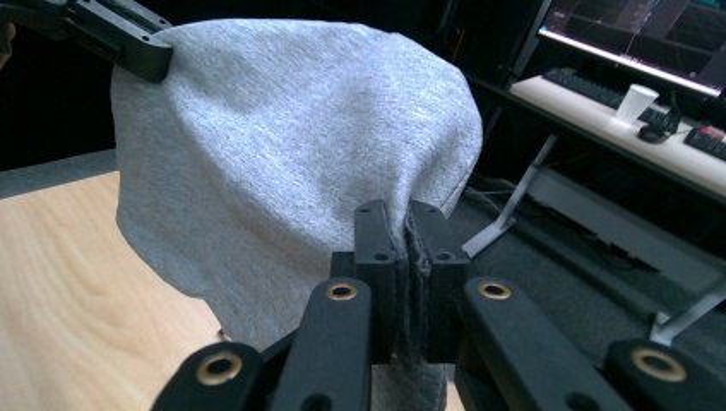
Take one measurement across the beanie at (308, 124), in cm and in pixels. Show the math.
Real size ≈ 19.7 cm
Opposite edges: (130, 244), (423, 49)
Size in the image = √((423 − 130)² + (244 − 49)²) = 352 px
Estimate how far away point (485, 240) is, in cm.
164.4
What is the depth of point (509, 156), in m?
2.004
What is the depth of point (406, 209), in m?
0.112
